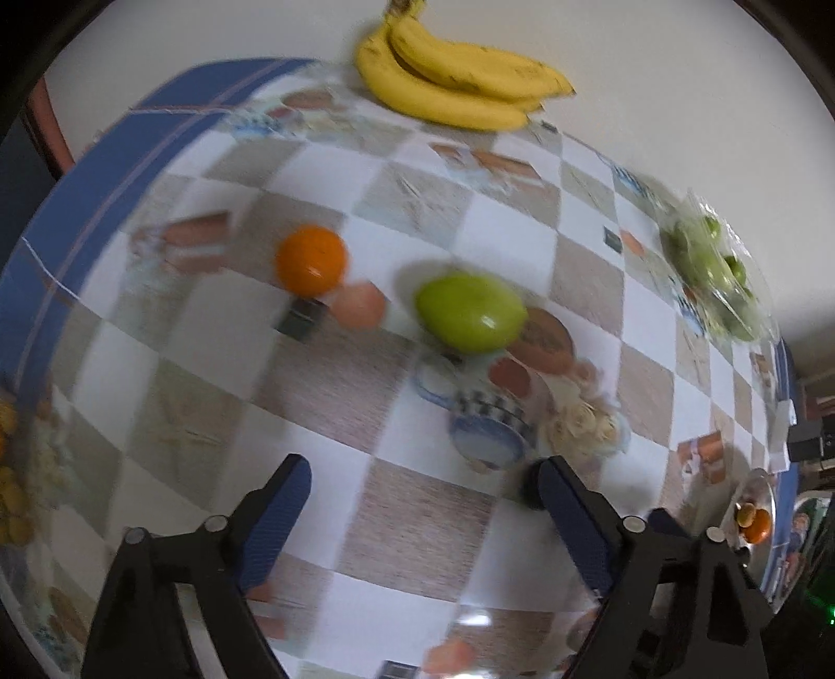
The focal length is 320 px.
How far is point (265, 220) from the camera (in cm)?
17.0
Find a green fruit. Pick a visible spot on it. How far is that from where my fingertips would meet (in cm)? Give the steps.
Where the fingertips would meet: pixel (422, 451), depth ~ 13.1 cm
Green fruit: pixel (474, 314), depth ~ 14.3 cm
Ahead = object depth - fingertip depth = 14.3 - 13.1 = 1.2 cm
Right of the fingertips ~ 2.3 cm
Down from the fingertips ~ -5.9 cm
Total distance = sqrt(ahead**2 + right**2 + down**2) = sqrt(1.2**2 + 2.3**2 + (-5.9)**2) = 6.4 cm
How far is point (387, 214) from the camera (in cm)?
18.5
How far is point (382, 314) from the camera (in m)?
0.169
